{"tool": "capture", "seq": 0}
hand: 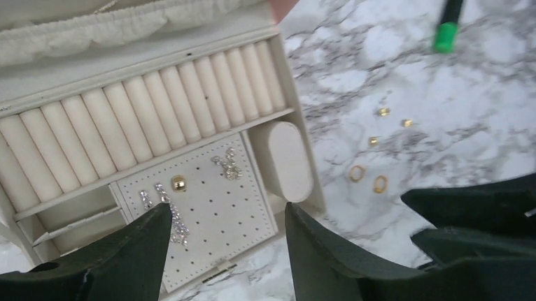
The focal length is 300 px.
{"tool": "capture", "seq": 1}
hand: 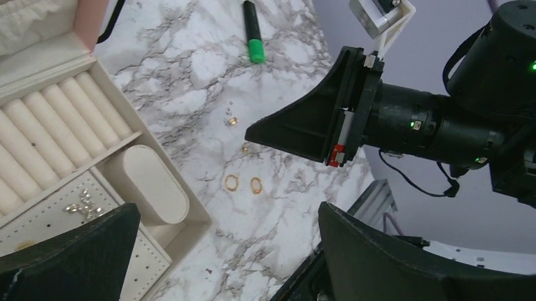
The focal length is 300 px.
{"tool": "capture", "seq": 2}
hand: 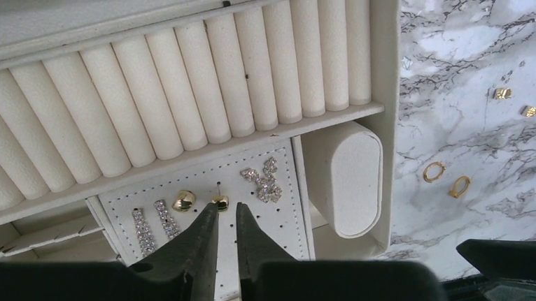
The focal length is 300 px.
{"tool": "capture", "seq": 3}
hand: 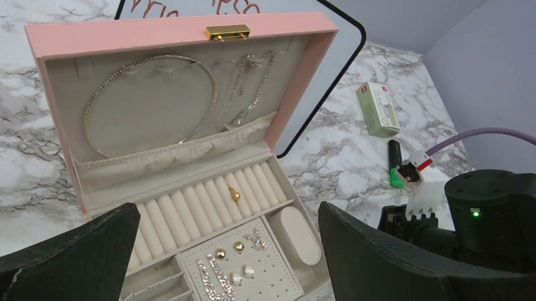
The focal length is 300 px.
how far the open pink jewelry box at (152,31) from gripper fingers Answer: 11.9 centimeters
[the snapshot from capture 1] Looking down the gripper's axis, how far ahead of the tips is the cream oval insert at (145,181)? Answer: 6.3 centimeters
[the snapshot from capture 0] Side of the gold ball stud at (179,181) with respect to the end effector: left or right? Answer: left
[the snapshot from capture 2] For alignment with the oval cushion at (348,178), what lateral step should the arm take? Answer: 6.6 centimeters to the right
